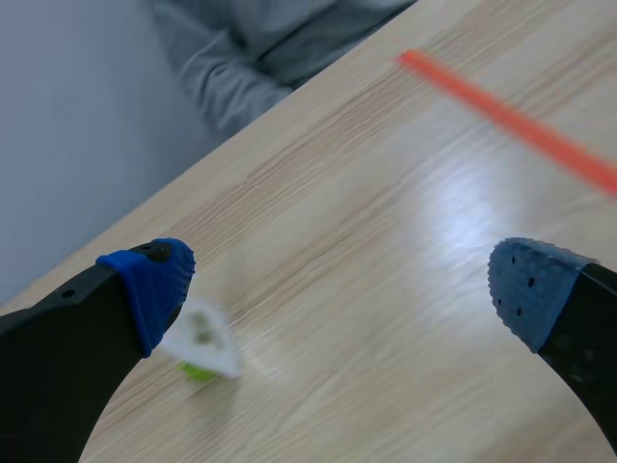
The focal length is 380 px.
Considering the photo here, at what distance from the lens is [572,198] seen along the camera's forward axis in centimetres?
26.5

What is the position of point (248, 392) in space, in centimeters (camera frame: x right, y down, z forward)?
(-4.9, 11.9, 29.2)

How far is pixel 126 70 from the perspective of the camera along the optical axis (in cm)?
59.8

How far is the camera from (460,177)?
308 mm

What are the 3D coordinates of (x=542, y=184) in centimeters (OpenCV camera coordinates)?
(17.0, -4.0, 27.8)

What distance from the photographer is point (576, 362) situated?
0.080m

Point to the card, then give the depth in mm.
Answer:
(203, 339), 287 mm

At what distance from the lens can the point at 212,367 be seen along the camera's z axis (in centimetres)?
28.1

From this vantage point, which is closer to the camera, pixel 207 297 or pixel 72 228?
pixel 207 297

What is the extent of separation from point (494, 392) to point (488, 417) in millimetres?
15

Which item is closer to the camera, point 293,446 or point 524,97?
point 293,446

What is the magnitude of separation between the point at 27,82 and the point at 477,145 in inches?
23.86

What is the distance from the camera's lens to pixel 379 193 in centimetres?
33.2

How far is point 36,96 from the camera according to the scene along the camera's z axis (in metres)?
0.551

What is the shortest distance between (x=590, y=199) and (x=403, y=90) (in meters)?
0.198

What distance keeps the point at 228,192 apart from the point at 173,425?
229 millimetres

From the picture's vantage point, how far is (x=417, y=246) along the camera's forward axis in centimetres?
29.4

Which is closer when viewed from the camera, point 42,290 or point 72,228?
point 42,290
